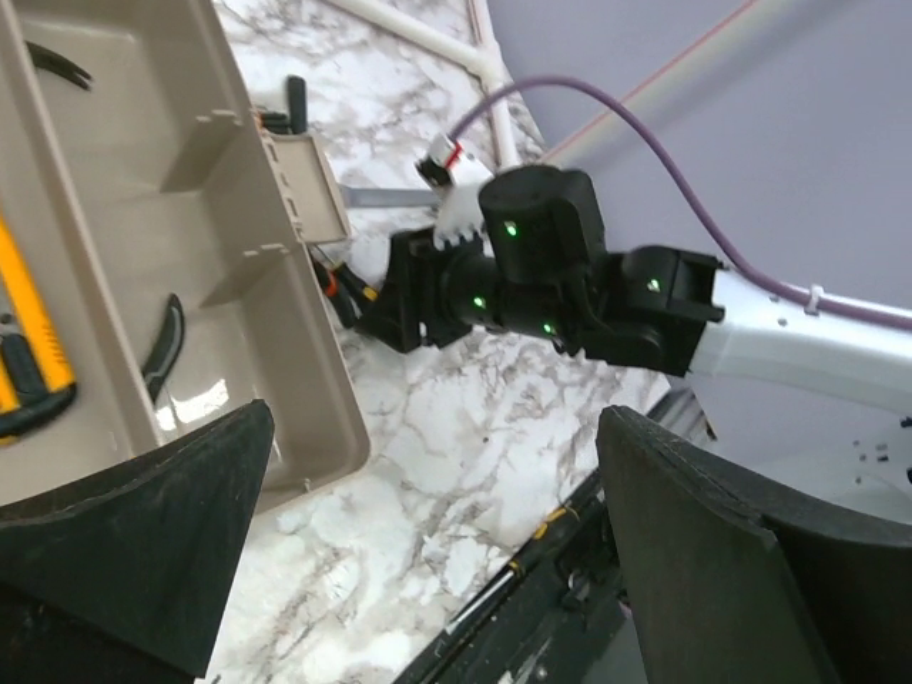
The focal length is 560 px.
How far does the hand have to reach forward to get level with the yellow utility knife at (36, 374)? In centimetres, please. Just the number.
6.6
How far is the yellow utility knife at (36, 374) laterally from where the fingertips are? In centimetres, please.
18.0 to the left
